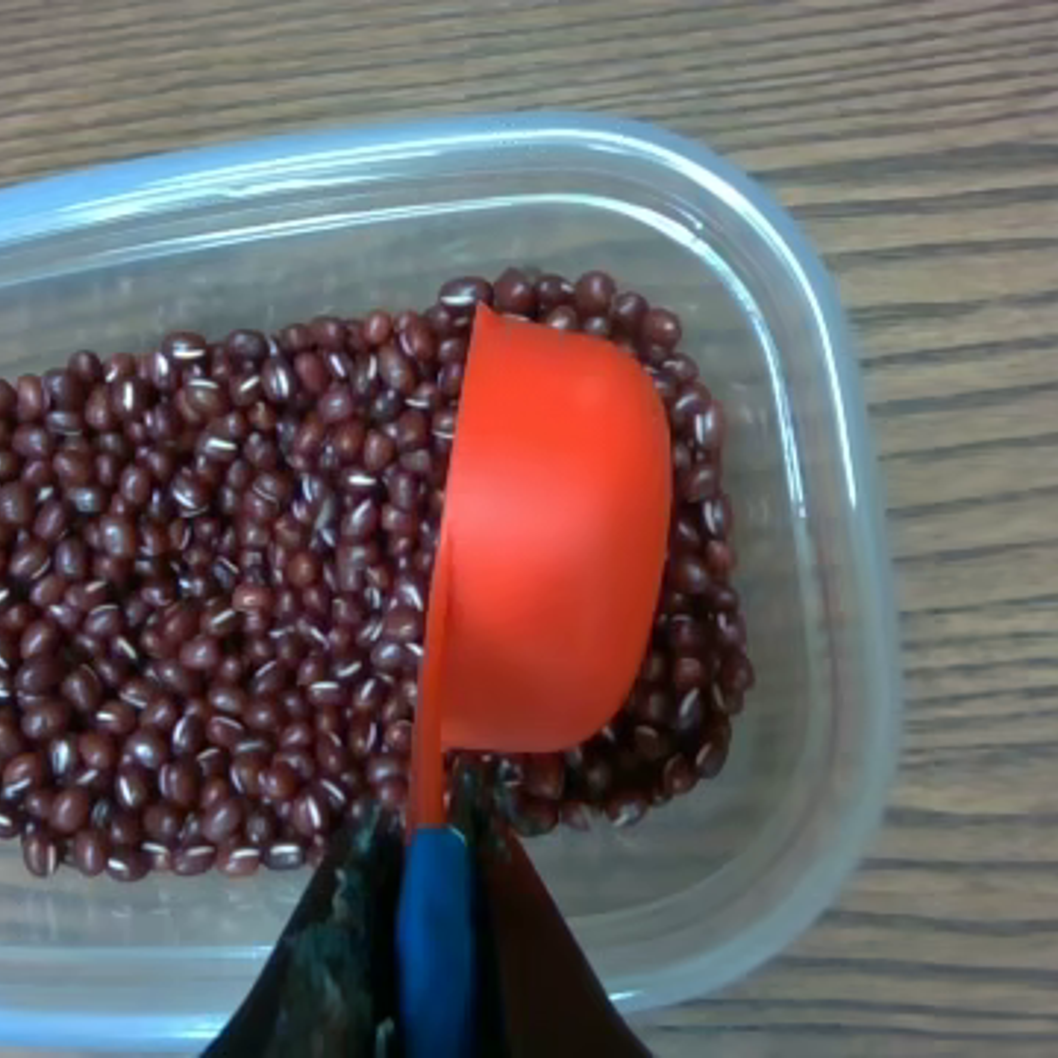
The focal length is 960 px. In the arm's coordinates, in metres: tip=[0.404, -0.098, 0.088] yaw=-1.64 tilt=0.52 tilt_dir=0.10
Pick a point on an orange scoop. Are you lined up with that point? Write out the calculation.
Orange scoop: pixel (506, 689)
Spot straight below the gripper: (492, 768)
Offset right in the image ≈ 0.004 m
Offset up in the image ≈ 0.016 m
Image right, in the arm's axes = (cos(yaw), sin(yaw)) = (cos(-1.64), sin(-1.64)) = (-0.069, -0.998)
Image up, in the arm's axes = (-sin(yaw), cos(yaw)) = (0.998, -0.069)
Move = offset right * image right + offset up * image up = 0.004 * (-0.069, -0.998) + 0.016 * (0.998, -0.069) = (0.016, -0.005) m
New position = tip + move = (0.404, -0.098) + (0.016, -0.005) = (0.420, -0.103) m
Length of the move = sqrt(0.016^2 + (-0.005)^2) = 0.017 m
Lined up (within 0.02 m)? 0.017 < 0.02, so yes
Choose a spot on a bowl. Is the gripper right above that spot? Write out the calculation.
Bowl: pixel (166, 236)
Spot straight below the gripper: (492, 768)
Offset right in the image ≈ -0.046 m
Offset up in the image ≈ 0.079 m
Image right, in the arm's axes = (cos(yaw), sin(yaw)) = (cos(-1.64), sin(-1.64)) = (-0.069, -0.998)
Image up, in the arm's axes = (-sin(yaw), cos(yaw)) = (0.998, -0.069)
Move = offset right * image right + offset up * image up = -0.046 * (-0.069, -0.998) + 0.079 * (0.998, -0.069) = (0.082, 0.040) m
New position = tip + move = (0.404, -0.098) + (0.082, 0.040) = (0.486, -0.058) m
Length of the move = sqrt(0.082^2 + 0.040^2) = 0.091 m
Lined up (within 0.02 m)? 0.091 >= 0.02, so no
